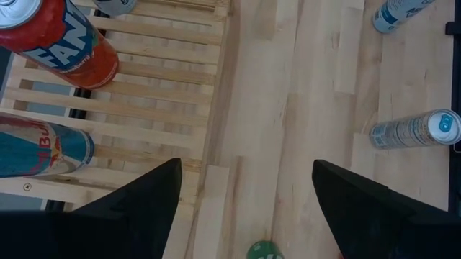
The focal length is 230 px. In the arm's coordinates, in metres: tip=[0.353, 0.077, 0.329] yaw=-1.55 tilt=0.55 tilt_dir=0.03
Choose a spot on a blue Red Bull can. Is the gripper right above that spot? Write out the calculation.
Blue Red Bull can: at (45, 148)
Going straight down, the gripper lands at: (238, 178)
Gap right in the picture ≈ -0.170 m
Gap up in the picture ≈ 0.023 m
Picture right, in the arm's axes = (cos(yaw), sin(yaw)) = (cos(-1.55), sin(-1.55)) = (0.021, -1.000)
Picture up, in the arm's axes = (-sin(yaw), cos(yaw)) = (1.000, 0.021)
Move = gap right × picture right + gap up × picture up = -0.170 × (0.021, -1.000) + 0.023 × (1.000, 0.021) = (0.019, 0.170) m
Goal = tip + move = (0.353, 0.077) + (0.019, 0.170) = (0.372, 0.247) m
Distance to move = √(0.019² + 0.170²) = 0.171 m
Lined up (within 0.02 m)? 0.171 ≥ 0.02, so no
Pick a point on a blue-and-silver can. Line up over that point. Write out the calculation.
Blue-and-silver can: at (431, 129)
Going straight down, the gripper lands at: (238, 178)
Gap right in the picture ≈ 0.270 m
Gap up in the picture ≈ 0.065 m
Picture right, in the arm's axes = (cos(yaw), sin(yaw)) = (cos(-1.55), sin(-1.55)) = (0.021, -1.000)
Picture up, in the arm's axes = (-sin(yaw), cos(yaw)) = (1.000, 0.021)
Move = gap right × picture right + gap up × picture up = 0.270 × (0.021, -1.000) + 0.065 × (1.000, 0.021) = (0.071, -0.269) m
Goal = tip + move = (0.353, 0.077) + (0.071, -0.269) = (0.424, -0.192) m
Distance to move = √(0.071² + (-0.269)²) = 0.278 m
Lined up already (within 0.02 m)? 0.278 ≥ 0.02, so no
